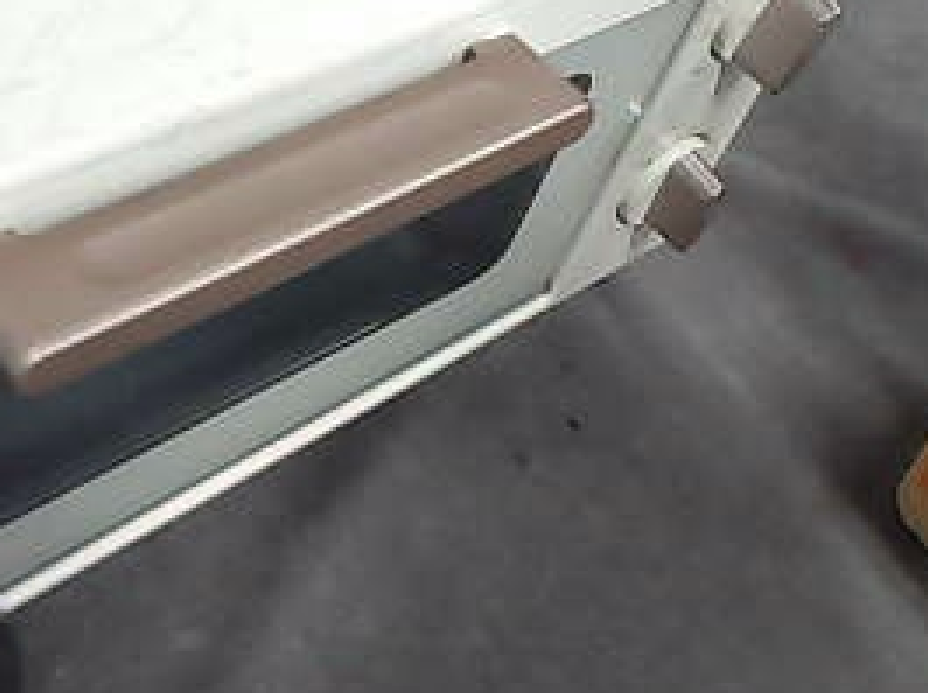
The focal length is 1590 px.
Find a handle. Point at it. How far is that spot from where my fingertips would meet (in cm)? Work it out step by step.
Where the fingertips would meet: at (627, 645), depth ≈ 12.3 cm
Handle: at (92, 288), depth ≈ 26.5 cm
Forward = object depth - fingertip depth = 26.5 - 12.3 = 14.2 cm
Right of the fingertips ≈ -8.8 cm
Down from the fingertips ≈ -2.6 cm
Distance = √(forward² + right² + down²) = √(14.2² + (-8.8)² + (-2.6)²) = 16.9 cm
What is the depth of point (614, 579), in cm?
49.2
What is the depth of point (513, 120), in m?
0.324
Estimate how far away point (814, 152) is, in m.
0.655
